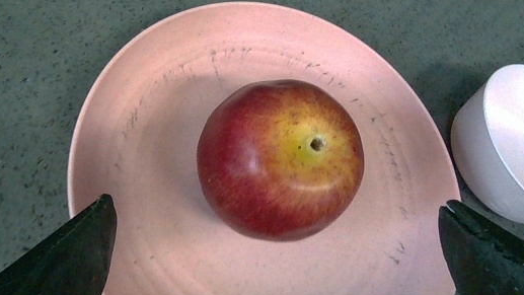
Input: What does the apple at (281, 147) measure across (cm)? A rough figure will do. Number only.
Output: 8
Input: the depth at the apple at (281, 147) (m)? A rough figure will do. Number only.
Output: 0.17
